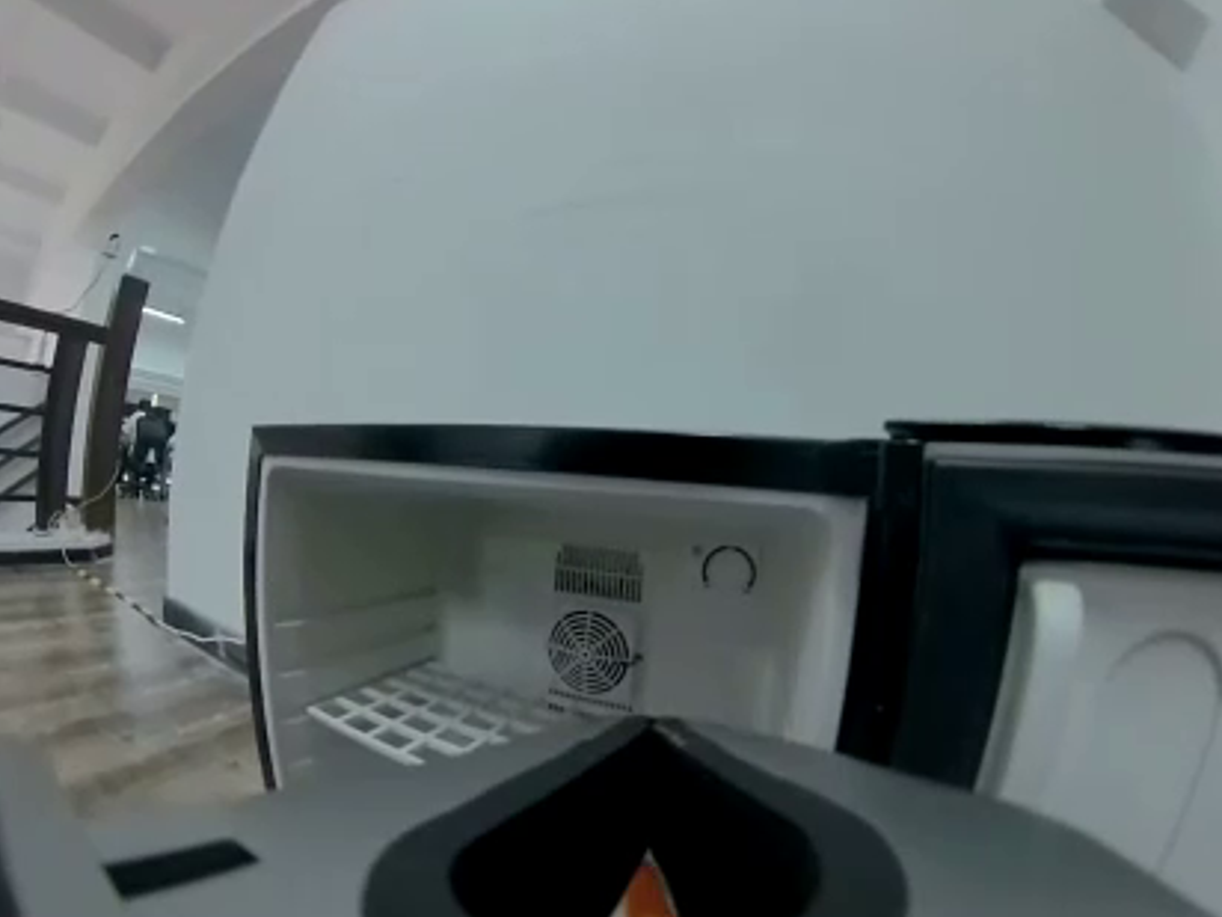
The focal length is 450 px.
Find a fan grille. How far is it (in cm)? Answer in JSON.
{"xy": [588, 654], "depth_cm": 40.9}
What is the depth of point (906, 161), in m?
0.496
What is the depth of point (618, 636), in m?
0.404
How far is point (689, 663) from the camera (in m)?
0.386
